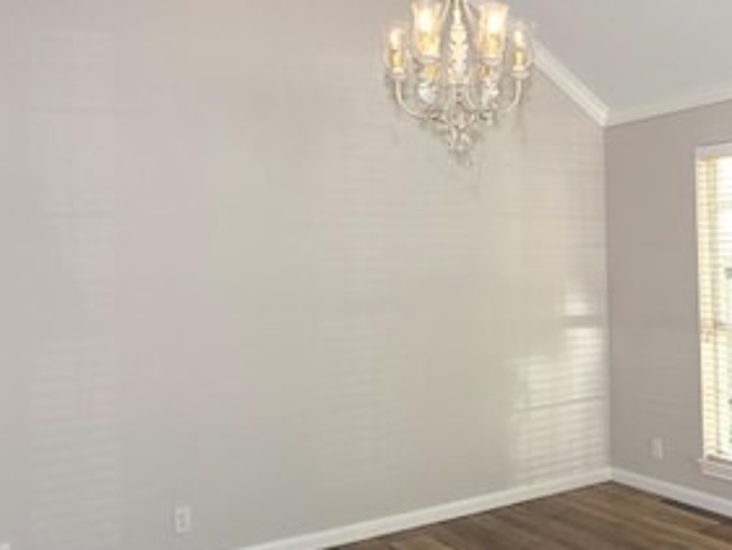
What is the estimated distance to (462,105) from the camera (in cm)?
265

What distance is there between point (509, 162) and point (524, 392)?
1.46 meters

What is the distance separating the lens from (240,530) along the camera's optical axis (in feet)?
13.4

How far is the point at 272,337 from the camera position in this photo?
4.12 metres

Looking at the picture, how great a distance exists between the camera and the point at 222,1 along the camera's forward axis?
4015 mm

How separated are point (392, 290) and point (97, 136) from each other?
1674 millimetres

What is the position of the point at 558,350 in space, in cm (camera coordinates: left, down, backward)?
(-128, 49, -498)

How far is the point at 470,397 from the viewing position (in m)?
4.67

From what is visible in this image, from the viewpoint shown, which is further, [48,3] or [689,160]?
[689,160]

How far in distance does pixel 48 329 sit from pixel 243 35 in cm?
169

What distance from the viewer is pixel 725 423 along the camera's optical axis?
442 cm

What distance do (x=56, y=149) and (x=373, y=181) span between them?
1561 millimetres

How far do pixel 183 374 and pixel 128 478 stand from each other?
0.52 meters

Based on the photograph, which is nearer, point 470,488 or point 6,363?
point 6,363

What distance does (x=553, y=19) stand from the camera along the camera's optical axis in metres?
4.59

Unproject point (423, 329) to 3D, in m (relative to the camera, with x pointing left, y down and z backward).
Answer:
(-0.35, 0.31, -4.51)

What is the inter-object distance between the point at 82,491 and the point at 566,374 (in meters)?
2.87

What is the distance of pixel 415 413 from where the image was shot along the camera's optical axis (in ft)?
14.8

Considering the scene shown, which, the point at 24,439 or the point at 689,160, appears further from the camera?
the point at 689,160

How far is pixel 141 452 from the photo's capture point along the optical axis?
12.7 feet

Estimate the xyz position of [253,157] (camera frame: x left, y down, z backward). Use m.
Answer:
(0.55, -0.60, -4.08)
